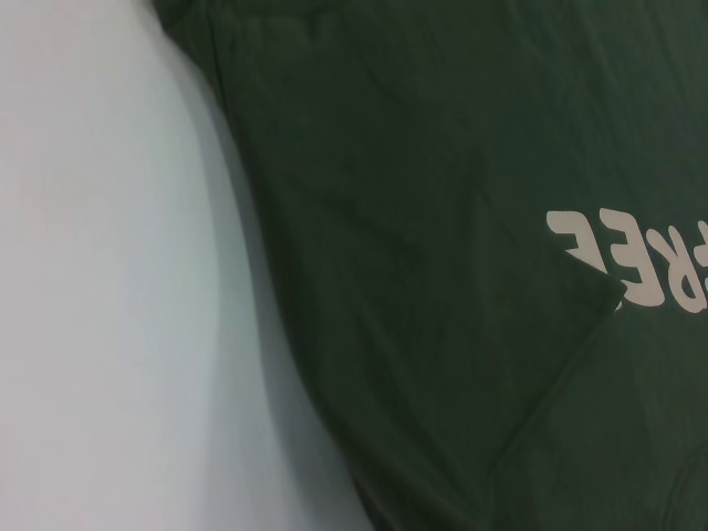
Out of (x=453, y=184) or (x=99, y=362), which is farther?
(x=453, y=184)

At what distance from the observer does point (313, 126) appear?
26.2 cm

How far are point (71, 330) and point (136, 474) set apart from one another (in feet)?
0.14

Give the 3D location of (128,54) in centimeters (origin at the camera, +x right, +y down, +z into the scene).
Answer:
(-7.5, -7.4, 23.3)

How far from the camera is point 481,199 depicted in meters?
0.30

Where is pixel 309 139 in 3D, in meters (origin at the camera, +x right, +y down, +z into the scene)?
(-0.014, -0.049, 0.257)

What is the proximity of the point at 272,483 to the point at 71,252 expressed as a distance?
0.09m

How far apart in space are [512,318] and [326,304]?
0.09 metres

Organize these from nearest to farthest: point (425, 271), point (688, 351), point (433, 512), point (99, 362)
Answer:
1. point (99, 362)
2. point (433, 512)
3. point (425, 271)
4. point (688, 351)

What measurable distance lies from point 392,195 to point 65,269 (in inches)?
5.05

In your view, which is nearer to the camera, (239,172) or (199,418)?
(199,418)

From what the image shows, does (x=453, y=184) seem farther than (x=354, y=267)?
Yes

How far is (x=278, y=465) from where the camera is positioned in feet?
0.68

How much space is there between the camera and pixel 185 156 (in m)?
0.23

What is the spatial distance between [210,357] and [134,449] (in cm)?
3.5

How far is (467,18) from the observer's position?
0.35 m

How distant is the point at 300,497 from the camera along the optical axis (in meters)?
0.21

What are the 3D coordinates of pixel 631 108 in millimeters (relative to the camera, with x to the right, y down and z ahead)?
(167, -94, 399)

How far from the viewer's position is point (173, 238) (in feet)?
0.71

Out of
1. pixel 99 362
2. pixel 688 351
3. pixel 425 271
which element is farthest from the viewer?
pixel 688 351

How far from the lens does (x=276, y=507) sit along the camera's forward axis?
0.662ft

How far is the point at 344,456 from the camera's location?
216 millimetres

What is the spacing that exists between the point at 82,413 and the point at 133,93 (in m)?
0.11
